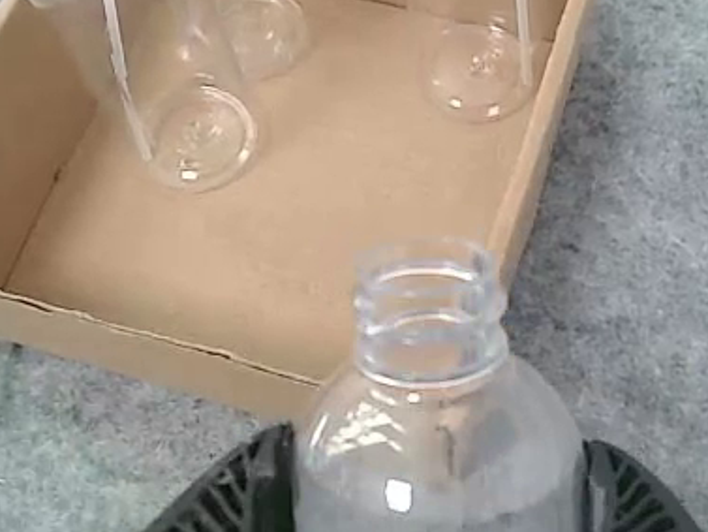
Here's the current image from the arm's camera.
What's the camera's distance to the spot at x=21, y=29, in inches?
10.1 in.
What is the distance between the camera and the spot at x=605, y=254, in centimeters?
25.4 cm.
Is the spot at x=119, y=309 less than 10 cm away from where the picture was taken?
No.
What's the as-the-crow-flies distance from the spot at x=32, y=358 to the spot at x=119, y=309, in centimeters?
2.8 cm.
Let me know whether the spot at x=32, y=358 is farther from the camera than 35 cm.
No.
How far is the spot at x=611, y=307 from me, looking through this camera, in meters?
0.245 m.
